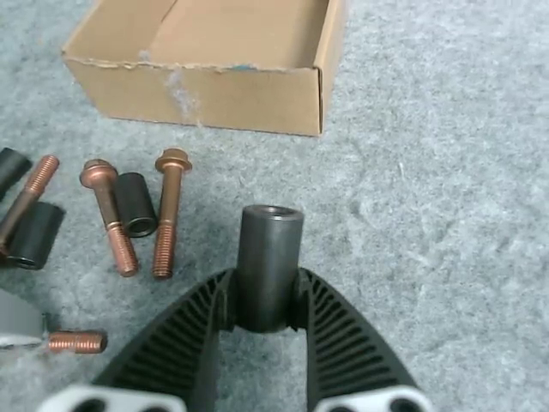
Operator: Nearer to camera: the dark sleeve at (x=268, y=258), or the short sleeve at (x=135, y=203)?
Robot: the dark sleeve
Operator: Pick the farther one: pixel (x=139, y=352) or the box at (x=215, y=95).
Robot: the box at (x=215, y=95)
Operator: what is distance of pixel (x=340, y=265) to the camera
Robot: 19.4 centimetres
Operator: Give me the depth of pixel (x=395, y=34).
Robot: 27.9 centimetres
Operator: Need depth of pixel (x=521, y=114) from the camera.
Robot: 23.1 centimetres
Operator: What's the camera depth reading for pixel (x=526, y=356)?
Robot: 16.5 centimetres
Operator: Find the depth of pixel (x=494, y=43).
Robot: 26.5 centimetres
